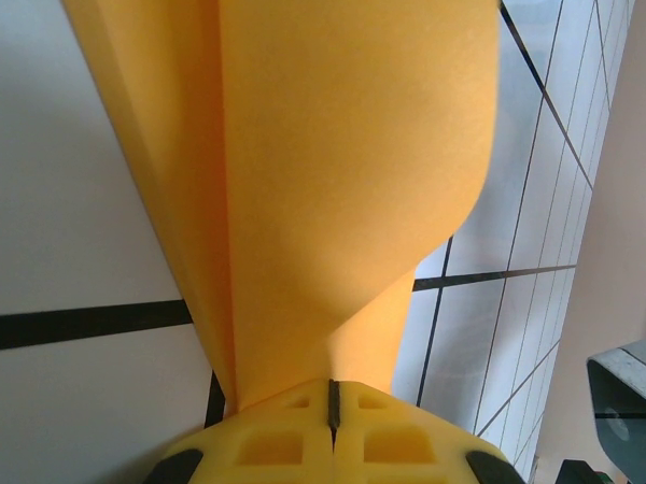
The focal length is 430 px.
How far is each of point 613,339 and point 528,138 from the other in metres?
0.512

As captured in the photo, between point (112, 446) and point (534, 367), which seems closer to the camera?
point (112, 446)

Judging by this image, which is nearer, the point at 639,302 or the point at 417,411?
the point at 417,411

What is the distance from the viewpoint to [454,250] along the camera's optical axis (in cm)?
15.8

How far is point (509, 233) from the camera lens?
0.727ft

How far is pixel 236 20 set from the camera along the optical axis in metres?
0.061

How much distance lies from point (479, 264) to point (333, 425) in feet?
0.448

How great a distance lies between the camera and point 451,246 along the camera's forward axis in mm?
154

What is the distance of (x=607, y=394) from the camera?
12.9 cm

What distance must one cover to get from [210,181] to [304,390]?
46 mm

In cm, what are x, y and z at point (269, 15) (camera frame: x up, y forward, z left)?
(3.3, 6.3, 0.8)

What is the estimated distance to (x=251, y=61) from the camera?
64mm

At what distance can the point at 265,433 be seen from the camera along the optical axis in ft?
0.234

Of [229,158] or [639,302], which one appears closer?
[229,158]

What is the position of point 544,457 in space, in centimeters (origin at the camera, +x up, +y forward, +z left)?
(-32.2, 62.1, -33.0)

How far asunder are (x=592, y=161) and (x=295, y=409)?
1.738 feet

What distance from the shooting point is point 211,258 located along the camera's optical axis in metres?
0.066

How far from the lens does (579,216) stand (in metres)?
0.476

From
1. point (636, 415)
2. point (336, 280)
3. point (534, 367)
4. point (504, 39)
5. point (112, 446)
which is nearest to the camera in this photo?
point (112, 446)

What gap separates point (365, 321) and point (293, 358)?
0.024m

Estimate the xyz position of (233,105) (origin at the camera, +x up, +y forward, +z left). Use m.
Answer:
(0.020, 0.064, 0.013)

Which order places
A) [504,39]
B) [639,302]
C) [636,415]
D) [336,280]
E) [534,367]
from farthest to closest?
1. [639,302]
2. [534,367]
3. [504,39]
4. [636,415]
5. [336,280]

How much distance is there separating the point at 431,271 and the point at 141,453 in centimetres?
10.4
